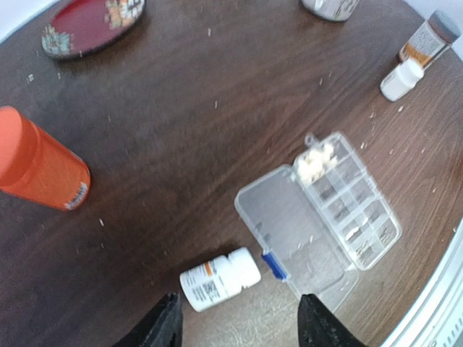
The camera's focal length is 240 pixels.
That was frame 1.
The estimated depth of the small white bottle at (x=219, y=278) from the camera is 16.9 cm.
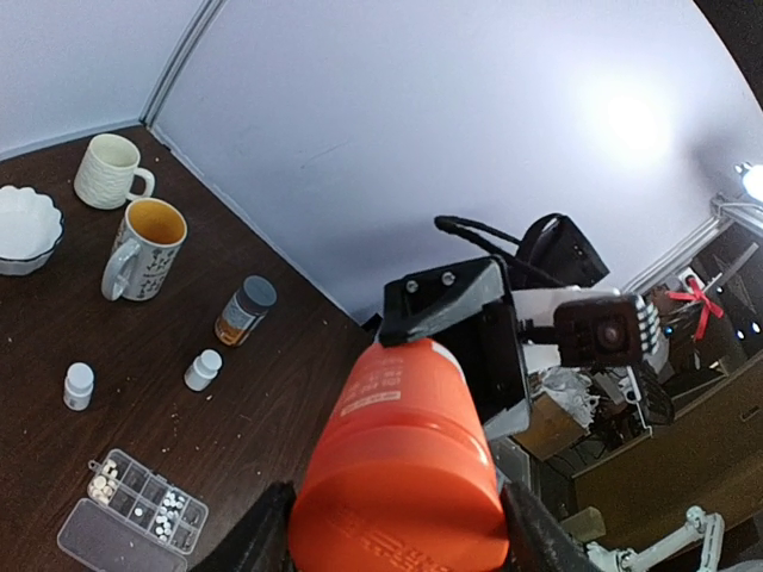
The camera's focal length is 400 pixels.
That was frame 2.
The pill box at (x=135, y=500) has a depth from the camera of 32.8 cm.
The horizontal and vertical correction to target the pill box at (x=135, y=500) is 27.4 cm left and 24.4 cm down.
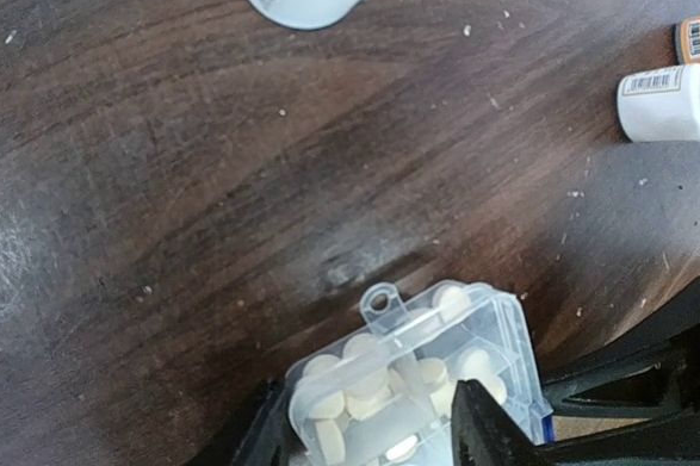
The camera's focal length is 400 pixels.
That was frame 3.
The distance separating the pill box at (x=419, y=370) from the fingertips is 1.5 cm.
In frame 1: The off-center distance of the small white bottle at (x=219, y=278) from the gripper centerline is 1.6 cm left.
